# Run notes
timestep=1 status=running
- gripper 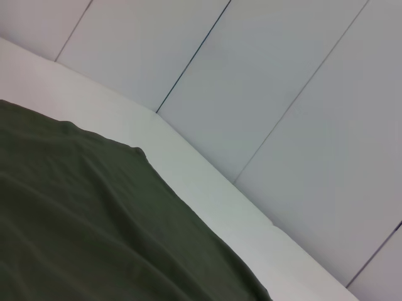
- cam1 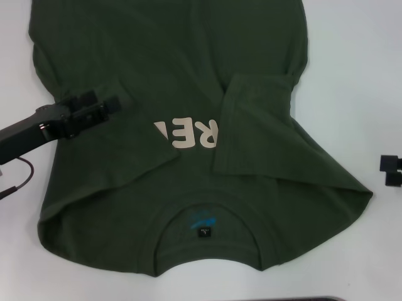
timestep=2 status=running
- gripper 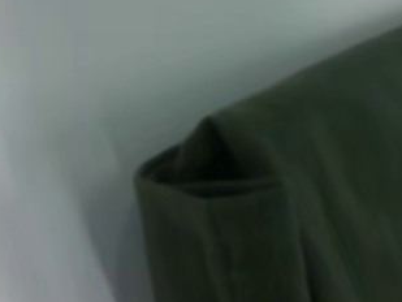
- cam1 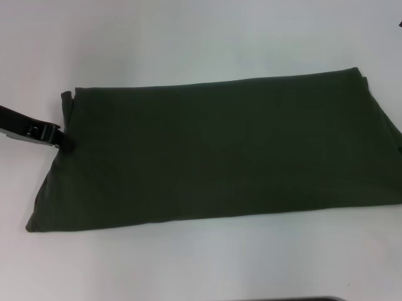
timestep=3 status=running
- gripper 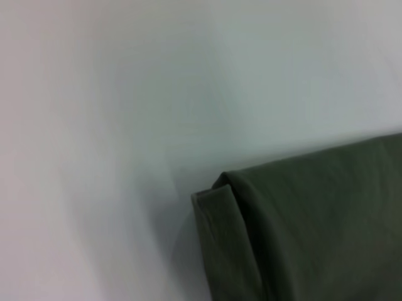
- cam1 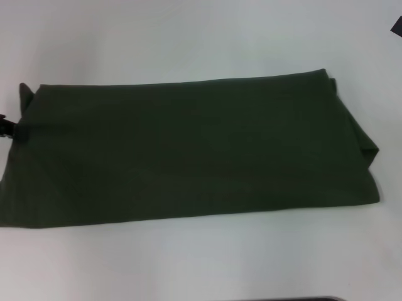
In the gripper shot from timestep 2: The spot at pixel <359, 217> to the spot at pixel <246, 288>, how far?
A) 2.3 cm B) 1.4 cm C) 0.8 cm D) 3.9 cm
D
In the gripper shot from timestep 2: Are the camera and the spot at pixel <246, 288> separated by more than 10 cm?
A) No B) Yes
B
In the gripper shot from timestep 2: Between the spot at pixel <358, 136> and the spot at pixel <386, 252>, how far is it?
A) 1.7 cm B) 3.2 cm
B
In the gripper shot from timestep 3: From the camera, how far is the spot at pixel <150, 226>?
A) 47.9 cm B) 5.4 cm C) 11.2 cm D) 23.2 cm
D
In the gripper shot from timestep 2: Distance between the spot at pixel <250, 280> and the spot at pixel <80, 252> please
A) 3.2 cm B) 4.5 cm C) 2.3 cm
B
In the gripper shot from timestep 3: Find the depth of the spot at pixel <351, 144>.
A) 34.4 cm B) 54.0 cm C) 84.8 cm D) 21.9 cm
A
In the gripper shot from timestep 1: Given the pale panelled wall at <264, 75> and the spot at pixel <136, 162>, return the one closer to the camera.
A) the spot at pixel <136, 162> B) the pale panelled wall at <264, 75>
A
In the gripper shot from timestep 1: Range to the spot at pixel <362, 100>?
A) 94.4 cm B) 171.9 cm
A
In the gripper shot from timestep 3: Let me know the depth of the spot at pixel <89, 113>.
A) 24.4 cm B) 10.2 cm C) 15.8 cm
A
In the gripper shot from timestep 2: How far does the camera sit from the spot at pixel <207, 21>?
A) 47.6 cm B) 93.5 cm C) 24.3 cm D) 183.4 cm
C
